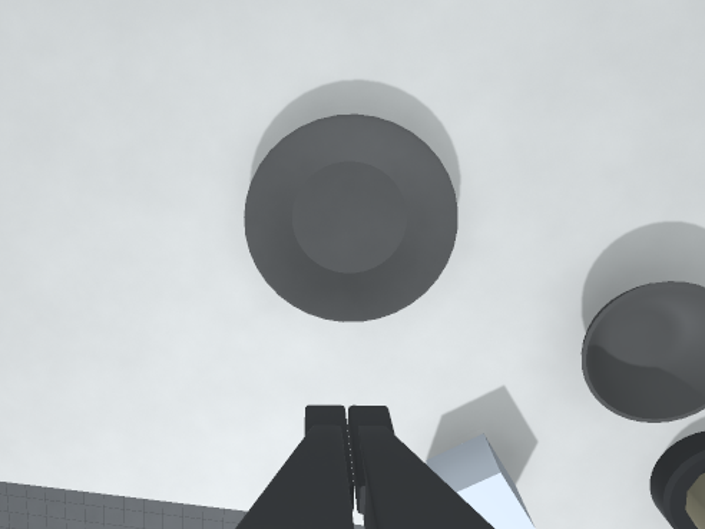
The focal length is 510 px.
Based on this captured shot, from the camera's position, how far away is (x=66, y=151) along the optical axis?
34.9cm

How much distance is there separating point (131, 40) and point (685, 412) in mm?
459

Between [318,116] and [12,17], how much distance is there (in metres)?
0.223

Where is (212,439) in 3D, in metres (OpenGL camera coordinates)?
(-0.116, -0.143, -0.422)

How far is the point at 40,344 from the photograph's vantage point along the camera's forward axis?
394 mm

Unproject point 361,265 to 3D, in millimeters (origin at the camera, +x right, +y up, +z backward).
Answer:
(6, 0, -376)

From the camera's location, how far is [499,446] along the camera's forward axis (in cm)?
42.7

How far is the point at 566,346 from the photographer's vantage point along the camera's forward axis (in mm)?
402

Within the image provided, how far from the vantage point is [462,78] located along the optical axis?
1.123 ft

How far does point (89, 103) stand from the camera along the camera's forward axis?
33.9 centimetres

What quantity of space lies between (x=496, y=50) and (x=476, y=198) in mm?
98

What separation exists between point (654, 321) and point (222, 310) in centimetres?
31.3

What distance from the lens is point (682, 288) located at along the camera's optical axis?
14.40 inches

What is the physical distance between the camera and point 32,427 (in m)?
0.417
